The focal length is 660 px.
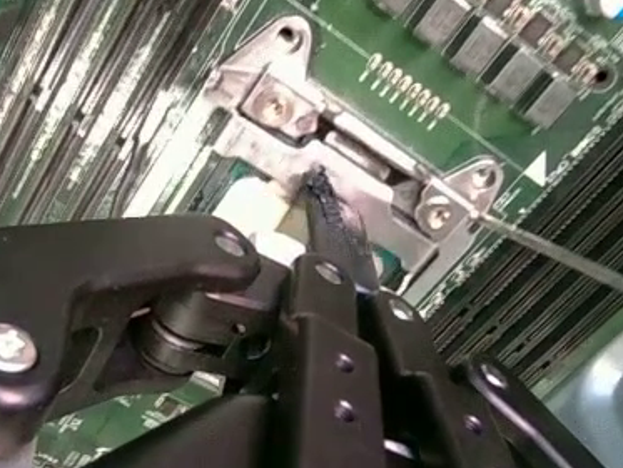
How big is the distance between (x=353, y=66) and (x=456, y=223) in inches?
1.76

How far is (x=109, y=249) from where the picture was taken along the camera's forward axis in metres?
0.097

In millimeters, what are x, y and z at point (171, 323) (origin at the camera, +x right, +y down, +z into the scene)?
(-24, 15, 109)

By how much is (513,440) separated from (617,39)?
0.090m

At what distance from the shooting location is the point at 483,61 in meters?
0.143

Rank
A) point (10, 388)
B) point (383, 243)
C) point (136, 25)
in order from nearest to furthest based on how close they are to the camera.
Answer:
point (10, 388) < point (136, 25) < point (383, 243)

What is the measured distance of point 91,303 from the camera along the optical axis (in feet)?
0.292

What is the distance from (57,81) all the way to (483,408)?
4.31 inches

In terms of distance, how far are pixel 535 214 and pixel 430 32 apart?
0.055 metres

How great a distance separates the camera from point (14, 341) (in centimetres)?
7.1

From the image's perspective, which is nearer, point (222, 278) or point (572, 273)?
point (222, 278)

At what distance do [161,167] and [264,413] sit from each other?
83mm

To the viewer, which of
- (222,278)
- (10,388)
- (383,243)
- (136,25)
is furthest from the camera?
(383,243)

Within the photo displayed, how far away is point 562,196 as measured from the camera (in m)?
0.164

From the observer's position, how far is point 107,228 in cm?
10.2

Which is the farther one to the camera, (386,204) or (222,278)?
(386,204)

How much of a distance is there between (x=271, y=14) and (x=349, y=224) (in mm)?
49

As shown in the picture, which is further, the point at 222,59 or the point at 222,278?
the point at 222,59

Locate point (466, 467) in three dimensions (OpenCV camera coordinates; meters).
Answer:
(0.020, 0.031, 0.086)

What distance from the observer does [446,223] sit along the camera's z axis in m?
0.159

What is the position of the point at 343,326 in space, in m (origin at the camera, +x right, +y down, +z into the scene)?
(0.005, 0.015, 0.109)

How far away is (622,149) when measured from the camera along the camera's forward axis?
0.157 m

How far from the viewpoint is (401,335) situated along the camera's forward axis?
4.81 inches
